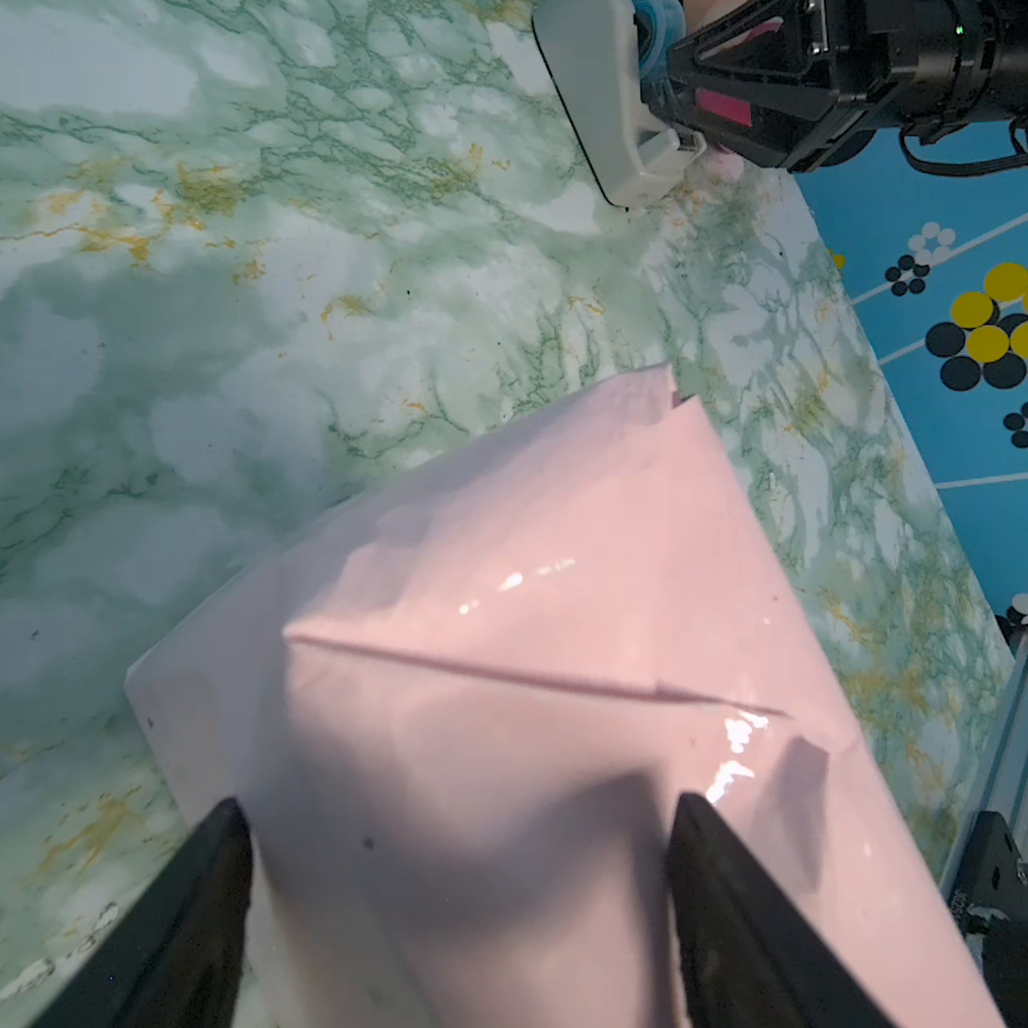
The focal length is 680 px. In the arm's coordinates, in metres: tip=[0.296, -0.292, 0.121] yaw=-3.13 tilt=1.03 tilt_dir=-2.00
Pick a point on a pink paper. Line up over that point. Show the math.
Pink paper: pixel (525, 649)
Spot straight below the gripper: (448, 834)
Gap right in the image ≈ -0.003 m
Gap up in the image ≈ 0.020 m
Image right, in the arm's axes = (cos(yaw), sin(yaw)) = (cos(-3.13), sin(-3.13)) = (-1.000, -0.012)
Image up, in the arm's axes = (-sin(yaw), cos(yaw)) = (0.012, -1.000)
Move = gap right · image right + gap up · image up = -0.003 · (-1.000, -0.012) + 0.020 · (0.012, -1.000) = (0.003, -0.020) m
Goal = tip + move = (0.296, -0.292) + (0.003, -0.020) = (0.299, -0.312) m
Length of the move = √(0.003² + (-0.020)²) = 0.02022 m
Already lined up (within 0.02 m)? 0.02022 ≥ 0.02, so no
